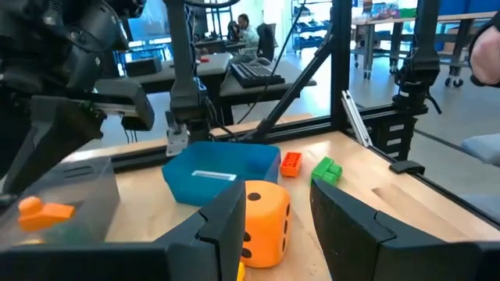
Is the fingertip distance to the orange die located at x=266, y=222 shorter than 0.4 meters? (Y/N) Answer: Y
